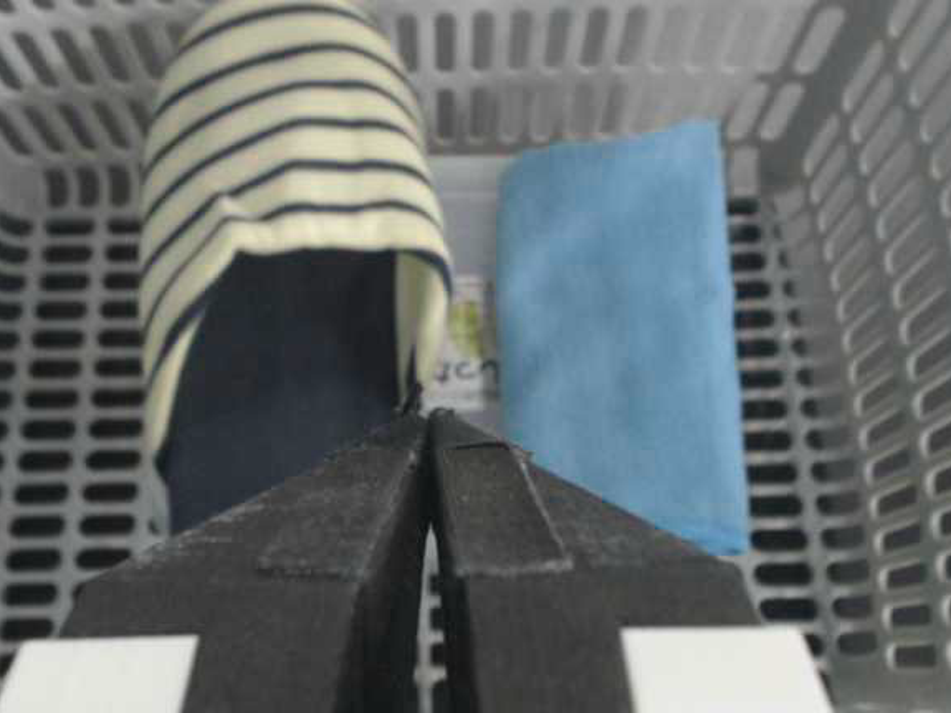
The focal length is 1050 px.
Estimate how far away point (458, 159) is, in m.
0.40
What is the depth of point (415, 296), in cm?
35.1
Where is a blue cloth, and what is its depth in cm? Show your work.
Location: (614, 293)
Edge pixels: (501, 353), (733, 336)
Span in pixels = √((733 - 501)² + (353 - 336)²) = 233 px
True span ≈ 7.7 cm
Distance from the camera = focal length × true span / span in pixels = 1050 × 7.7 / 233 = 34.7 cm
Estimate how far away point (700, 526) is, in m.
0.32
